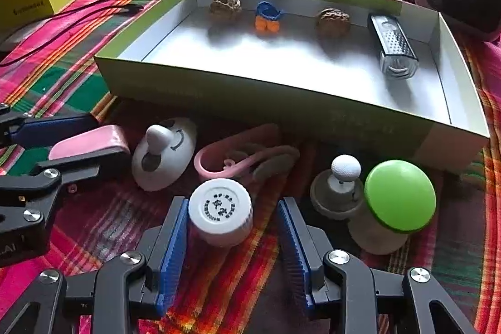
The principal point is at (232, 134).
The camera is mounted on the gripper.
**Question:** Using the camera axes x right, y down, z forward, what are the x, y, z coordinates of the grey knob in millimetres?
**Answer:** (47, 22, 111)

**Question:** Can you work out the 3D position of the blue-orange toy relative to the camera? Please use x right, y down, z forward and give the numbers in millimetres.
**Answer:** (32, -101, 219)

**Question:** Could you estimate the x, y, z coordinates of the grater relative to the camera? I'd like them in millimetres, and the axes are x right, y down, z forward.
**Answer:** (111, -60, 162)

**Question:** Along the camera axes (x right, y down, z forward), how far is the green-capped jar from the camera in each direction? Give signed values in millimetres.
**Answer:** (66, 24, 94)

**Question:** so where's the white round-capped bottle relative to the camera? x, y, z please, in millimetres, axes x right, y down, z forward.
**Answer:** (-4, 32, 111)

**Question:** Where in 3D space is the white face-printed dome, relative to the camera? Use the camera axes x right, y down, z forward and give the answer in millimetres.
**Answer:** (-31, 8, 131)

